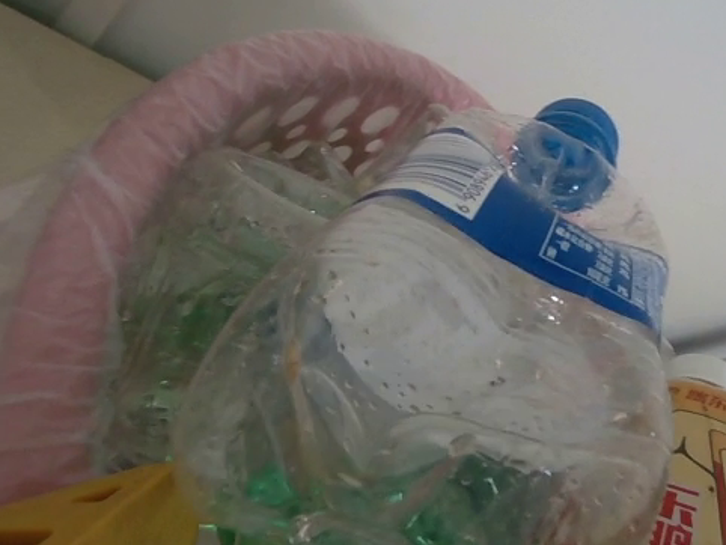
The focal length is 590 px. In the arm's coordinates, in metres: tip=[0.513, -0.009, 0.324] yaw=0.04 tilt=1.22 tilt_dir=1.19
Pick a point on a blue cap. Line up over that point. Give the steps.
Blue cap: at (580, 119)
Spot straight below the gripper: (456, 484)
Offset right in the picture ≈ 0.045 m
Offset up in the picture ≈ 0.112 m
Picture right, in the arm's axes = (cos(yaw), sin(yaw)) = (cos(0.04), sin(0.04)) = (0.999, 0.040)
Picture up, in the arm's axes = (-sin(yaw), cos(yaw)) = (-0.040, 0.999)
Move = offset right × picture right + offset up × picture up = 0.045 × (0.999, 0.040) + 0.112 × (-0.040, 0.999) = (0.040, 0.114) m
New position = tip + move = (0.513, -0.009) + (0.040, 0.114) = (0.553, 0.105) m
Length of the move = √(0.040² + 0.114²) = 0.121 m
Lined up to begin with (within 0.02 m)? 0.121 ≥ 0.02, so no
